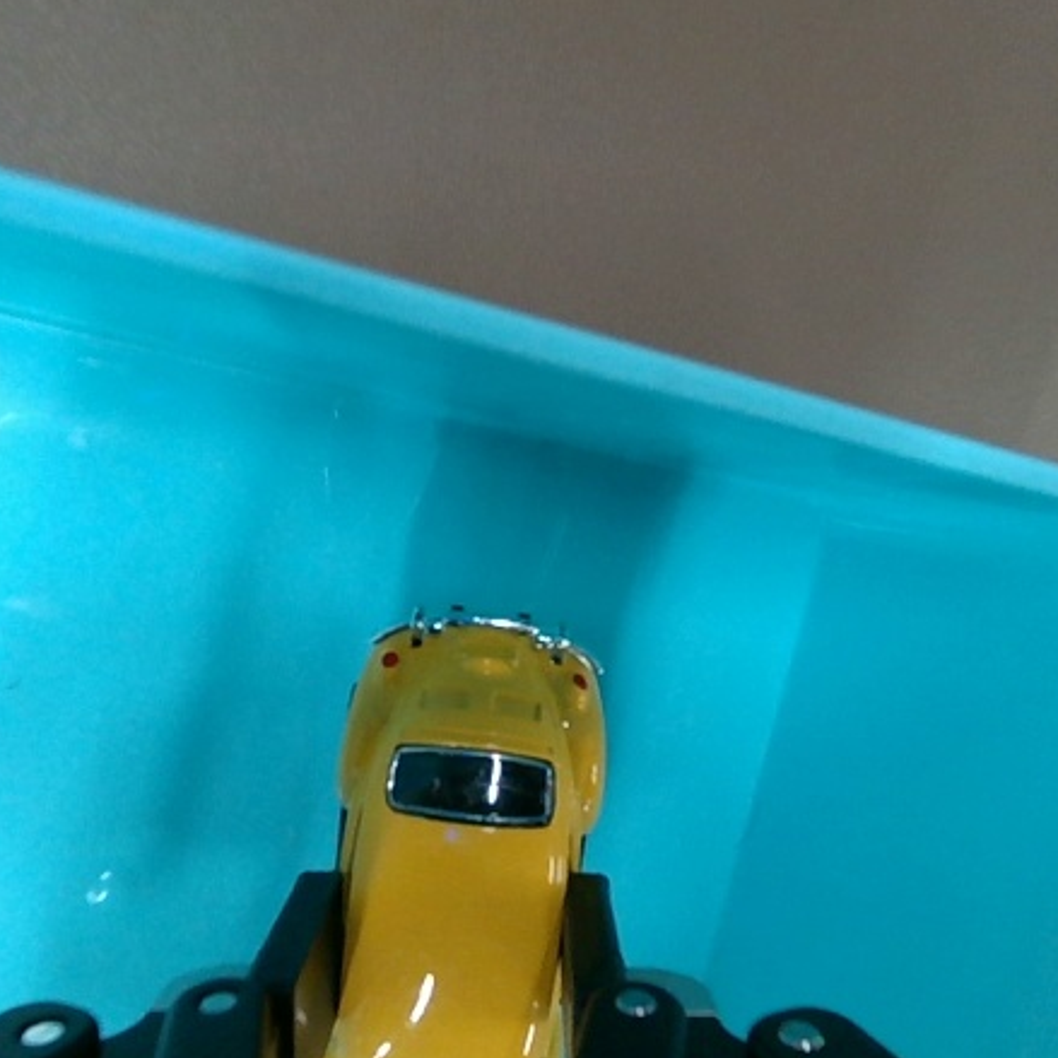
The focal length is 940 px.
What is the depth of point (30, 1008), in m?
0.11
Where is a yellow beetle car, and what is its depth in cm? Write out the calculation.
Position in the image: (471, 757)
Endpoints: (344, 873), (562, 895)
Size in the image = sqrt((562 - 344)^2 + (895 - 873)^2) = 219 px
True size ≈ 3.4 cm
Distance = focal length * true size / size in the image = 940 * 3.4 / 219 = 14.6 cm
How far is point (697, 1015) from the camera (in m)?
0.12
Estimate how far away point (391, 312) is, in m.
0.10
